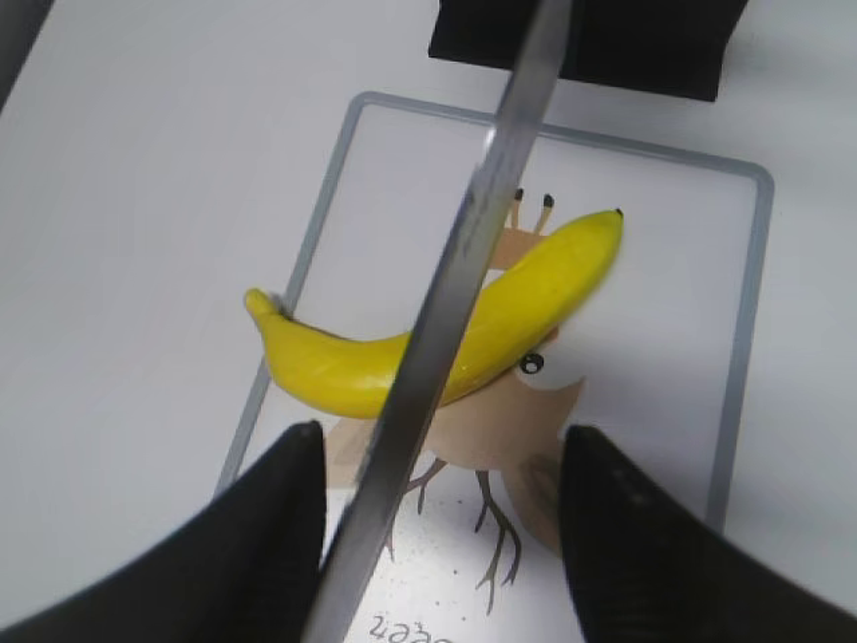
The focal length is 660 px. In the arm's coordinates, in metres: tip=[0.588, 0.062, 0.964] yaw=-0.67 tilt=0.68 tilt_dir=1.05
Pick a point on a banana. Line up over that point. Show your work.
Banana: pixel (340, 375)
Going straight down, the gripper lands at: (486, 503)
Offset right in the picture ≈ -0.061 m
Offset up in the picture ≈ 0.051 m
Picture right, in the arm's axes = (cos(yaw), sin(yaw)) = (cos(-0.67), sin(-0.67)) = (0.784, -0.621)
Picture up, in the arm's axes = (-sin(yaw), cos(yaw)) = (0.621, 0.784)
Move = offset right × picture right + offset up × picture up = -0.061 × (0.784, -0.621) + 0.051 × (0.621, 0.784) = (-0.016, 0.078) m
Target = tip + move = (0.588, 0.062) + (-0.016, 0.078) = (0.572, 0.140) m
Distance to move = √((-0.016)² + 0.078²) = 0.080 m
Lined up before moving (within 0.02 m)? 0.080 ≥ 0.02, so no
